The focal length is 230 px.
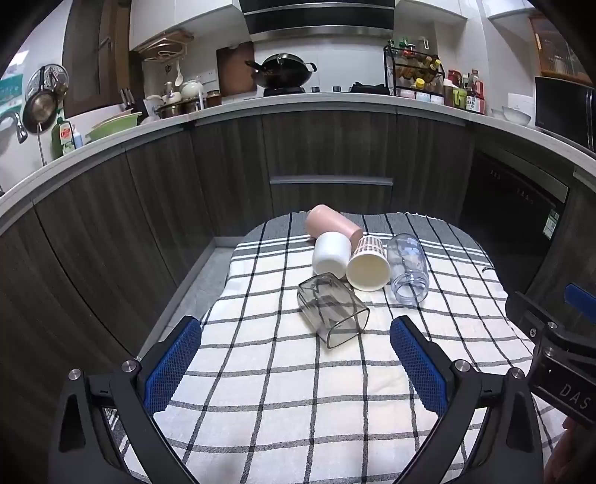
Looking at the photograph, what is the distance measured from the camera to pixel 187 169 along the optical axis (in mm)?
975

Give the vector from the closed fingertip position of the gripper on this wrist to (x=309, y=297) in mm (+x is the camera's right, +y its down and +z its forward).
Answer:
(20, 25, 174)

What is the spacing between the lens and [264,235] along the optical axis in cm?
53.5

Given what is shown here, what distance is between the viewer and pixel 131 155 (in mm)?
603

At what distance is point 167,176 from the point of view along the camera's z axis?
83.8cm

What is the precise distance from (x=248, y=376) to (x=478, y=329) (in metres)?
0.361

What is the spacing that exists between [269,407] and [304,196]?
3.222ft

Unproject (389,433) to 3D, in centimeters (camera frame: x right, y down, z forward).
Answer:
(10.6, 20.4, 17.9)

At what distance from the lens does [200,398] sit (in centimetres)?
22.6

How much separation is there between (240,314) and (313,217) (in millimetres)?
243

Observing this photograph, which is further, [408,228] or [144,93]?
[144,93]

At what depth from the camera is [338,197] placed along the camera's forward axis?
3.489 feet

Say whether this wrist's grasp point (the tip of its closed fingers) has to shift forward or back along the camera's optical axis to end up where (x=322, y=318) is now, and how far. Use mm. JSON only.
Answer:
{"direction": "forward", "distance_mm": 144}

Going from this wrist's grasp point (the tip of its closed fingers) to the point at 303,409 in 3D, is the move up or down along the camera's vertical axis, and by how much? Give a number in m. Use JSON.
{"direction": "down", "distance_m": 0.146}

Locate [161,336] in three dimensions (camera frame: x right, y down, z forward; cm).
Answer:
(-57.7, 36.1, 81.9)

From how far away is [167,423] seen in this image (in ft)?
0.621

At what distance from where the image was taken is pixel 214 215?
48.35 inches

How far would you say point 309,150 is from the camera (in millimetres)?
946

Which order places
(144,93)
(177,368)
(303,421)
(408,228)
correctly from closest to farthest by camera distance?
(177,368), (303,421), (408,228), (144,93)

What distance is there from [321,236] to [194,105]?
141.5 cm

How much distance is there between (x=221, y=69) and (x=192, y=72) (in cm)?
23.5

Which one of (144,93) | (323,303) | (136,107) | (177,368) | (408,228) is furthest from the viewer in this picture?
(144,93)

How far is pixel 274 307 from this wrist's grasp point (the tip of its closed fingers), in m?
0.235

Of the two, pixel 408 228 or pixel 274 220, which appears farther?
pixel 274 220

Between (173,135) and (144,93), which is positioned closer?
(173,135)

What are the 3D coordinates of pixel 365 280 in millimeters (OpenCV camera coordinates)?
(117, 47, 365)

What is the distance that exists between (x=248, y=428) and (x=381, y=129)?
106.0 cm
